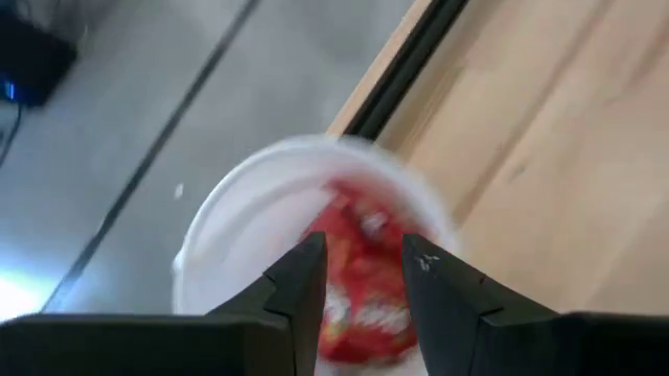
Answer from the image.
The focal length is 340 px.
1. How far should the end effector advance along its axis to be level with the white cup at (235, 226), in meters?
0.089 meters
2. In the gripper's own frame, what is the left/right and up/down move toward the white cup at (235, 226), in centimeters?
7.2 centimeters left / 3.5 centimeters down
